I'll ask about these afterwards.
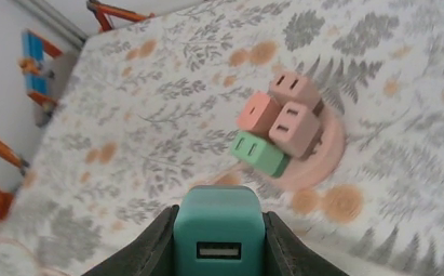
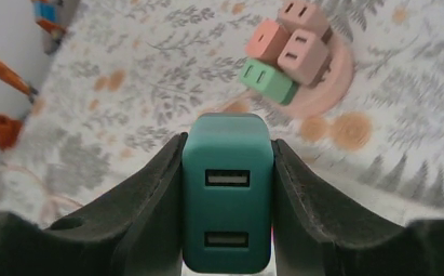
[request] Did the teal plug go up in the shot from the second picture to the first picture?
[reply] No.
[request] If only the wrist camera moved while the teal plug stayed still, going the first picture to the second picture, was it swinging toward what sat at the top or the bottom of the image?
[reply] The bottom.
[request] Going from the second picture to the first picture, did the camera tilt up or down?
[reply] Up.
